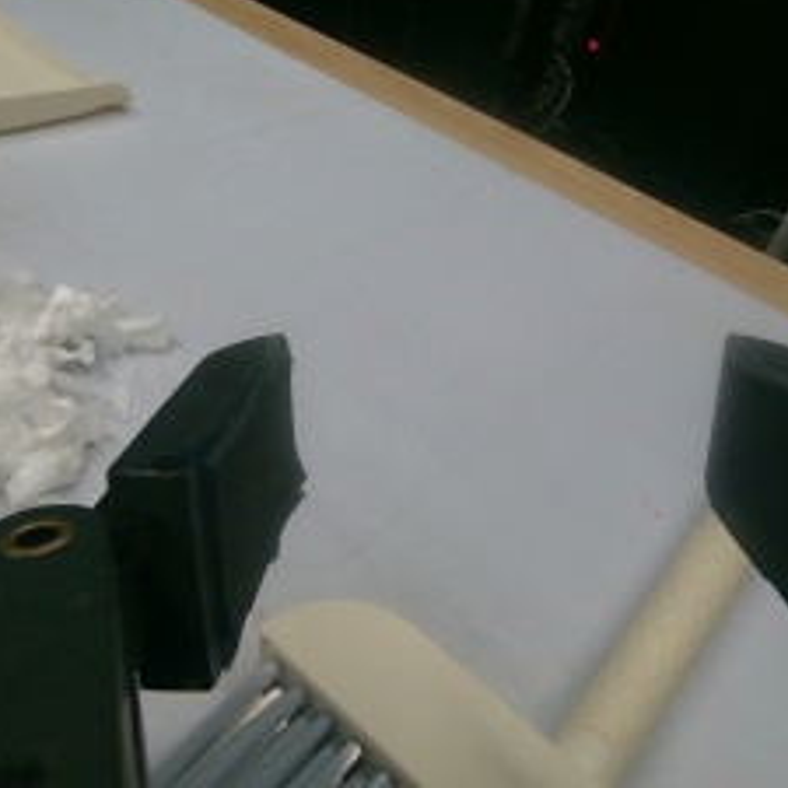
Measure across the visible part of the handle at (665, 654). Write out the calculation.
Actual span ≈ 2.0 cm
Endpoints: (629, 630), (687, 668)
Span in pixels = √((687 - 629)² + (668 - 630)²) = 69 px
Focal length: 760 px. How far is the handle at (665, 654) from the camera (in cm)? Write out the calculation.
Distance from the camera = focal length × actual span / span in pixels = 760 × 2.0 / 69 = 22.0 cm
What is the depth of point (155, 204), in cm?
36.4
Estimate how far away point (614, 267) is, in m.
0.41
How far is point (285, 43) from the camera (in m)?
0.59
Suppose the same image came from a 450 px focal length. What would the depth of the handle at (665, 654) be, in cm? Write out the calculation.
Distance from the camera = focal length × actual span / span in pixels = 450 × 2.0 / 69 = 13.0 cm
